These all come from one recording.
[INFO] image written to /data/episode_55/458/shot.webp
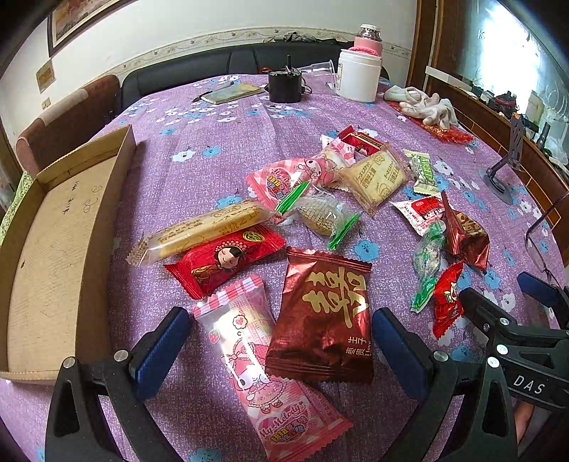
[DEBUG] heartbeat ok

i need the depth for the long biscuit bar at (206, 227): 12.4 cm
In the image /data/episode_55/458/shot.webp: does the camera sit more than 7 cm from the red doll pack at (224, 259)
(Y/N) Y
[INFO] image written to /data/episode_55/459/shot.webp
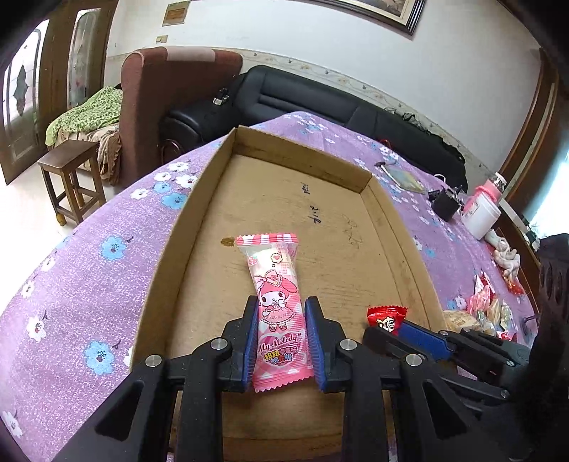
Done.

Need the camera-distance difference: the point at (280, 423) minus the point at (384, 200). -16.1 cm
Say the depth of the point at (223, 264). 15.6 cm
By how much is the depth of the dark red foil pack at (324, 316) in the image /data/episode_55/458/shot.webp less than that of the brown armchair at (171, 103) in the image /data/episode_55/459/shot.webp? 85.2 cm
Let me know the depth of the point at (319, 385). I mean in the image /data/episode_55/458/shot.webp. 9.1 cm
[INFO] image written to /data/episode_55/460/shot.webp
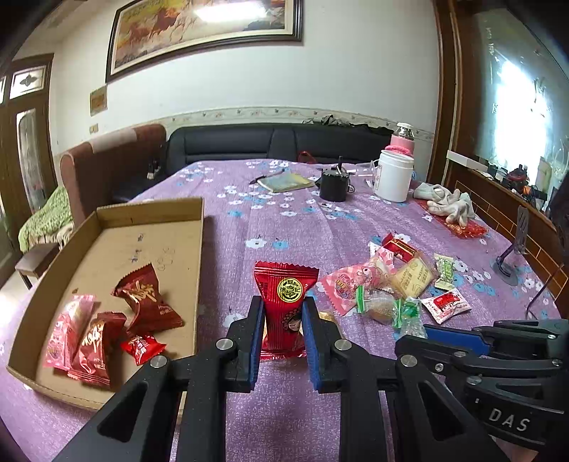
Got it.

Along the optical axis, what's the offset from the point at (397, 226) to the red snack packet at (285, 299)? -21.7 cm
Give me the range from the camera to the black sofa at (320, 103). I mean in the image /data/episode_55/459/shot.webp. 121.0 cm
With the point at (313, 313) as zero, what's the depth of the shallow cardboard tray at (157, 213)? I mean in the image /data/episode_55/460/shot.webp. 20.6 cm
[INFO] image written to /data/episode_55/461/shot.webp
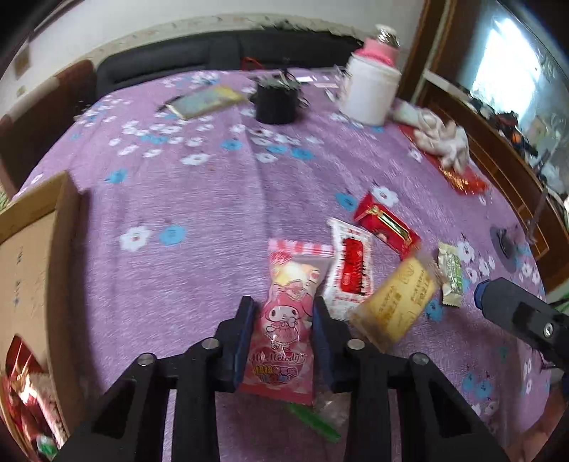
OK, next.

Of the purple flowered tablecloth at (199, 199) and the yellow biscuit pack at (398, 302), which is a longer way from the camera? The purple flowered tablecloth
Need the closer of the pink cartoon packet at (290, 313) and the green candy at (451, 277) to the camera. The pink cartoon packet
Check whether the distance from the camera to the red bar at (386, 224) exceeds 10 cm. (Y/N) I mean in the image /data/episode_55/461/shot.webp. Y
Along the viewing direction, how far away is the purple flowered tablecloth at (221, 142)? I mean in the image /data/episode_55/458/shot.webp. 22.5 cm
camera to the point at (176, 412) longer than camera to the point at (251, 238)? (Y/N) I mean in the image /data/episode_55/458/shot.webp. N
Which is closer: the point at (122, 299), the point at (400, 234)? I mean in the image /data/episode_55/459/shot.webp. The point at (122, 299)
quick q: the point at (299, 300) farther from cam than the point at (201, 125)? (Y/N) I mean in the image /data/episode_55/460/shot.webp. N
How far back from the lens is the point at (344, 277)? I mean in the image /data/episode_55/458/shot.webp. 10.7 cm
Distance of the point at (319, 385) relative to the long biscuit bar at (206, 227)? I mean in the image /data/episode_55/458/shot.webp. 10.6 cm
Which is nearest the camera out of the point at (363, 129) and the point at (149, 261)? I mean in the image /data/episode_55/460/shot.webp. The point at (149, 261)
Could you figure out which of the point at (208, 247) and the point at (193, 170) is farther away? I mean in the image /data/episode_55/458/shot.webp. The point at (193, 170)
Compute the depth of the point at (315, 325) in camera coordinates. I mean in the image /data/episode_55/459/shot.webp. 9.3 cm
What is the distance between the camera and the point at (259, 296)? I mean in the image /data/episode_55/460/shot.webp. 11.8 cm
